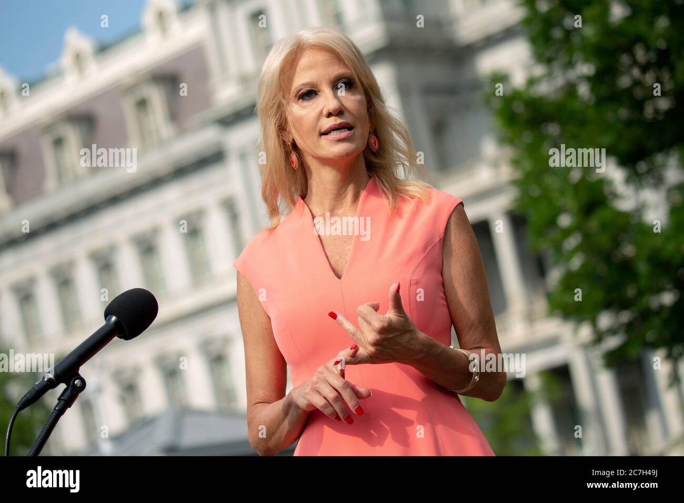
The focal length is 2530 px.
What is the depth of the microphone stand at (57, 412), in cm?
547.7
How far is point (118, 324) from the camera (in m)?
5.797
